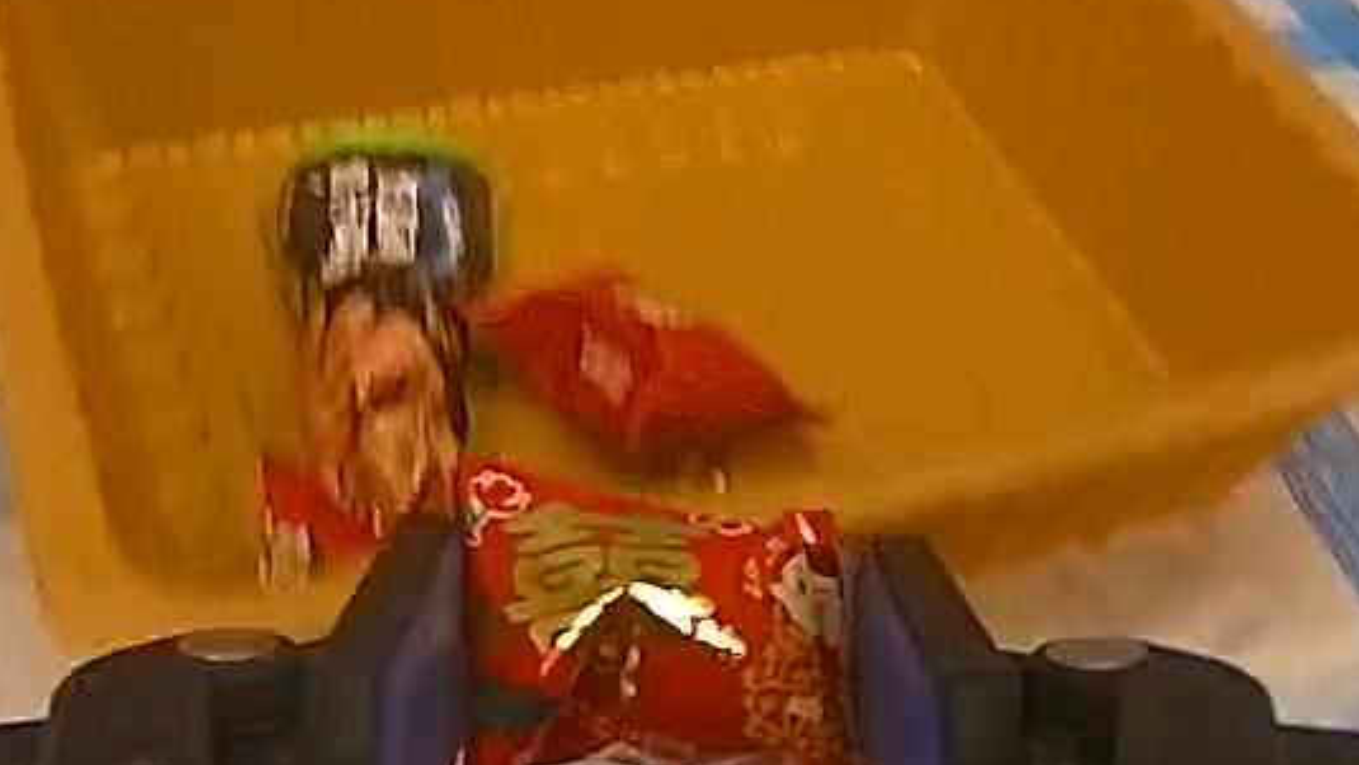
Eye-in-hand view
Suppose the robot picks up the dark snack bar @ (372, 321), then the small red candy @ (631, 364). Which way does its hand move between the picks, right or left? right
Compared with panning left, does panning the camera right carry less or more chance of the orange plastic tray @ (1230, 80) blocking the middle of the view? more
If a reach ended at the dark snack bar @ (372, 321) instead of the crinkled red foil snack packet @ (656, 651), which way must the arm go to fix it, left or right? right
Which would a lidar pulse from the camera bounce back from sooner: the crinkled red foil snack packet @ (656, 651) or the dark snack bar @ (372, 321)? the crinkled red foil snack packet
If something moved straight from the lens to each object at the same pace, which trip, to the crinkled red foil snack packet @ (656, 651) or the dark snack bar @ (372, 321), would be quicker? the crinkled red foil snack packet
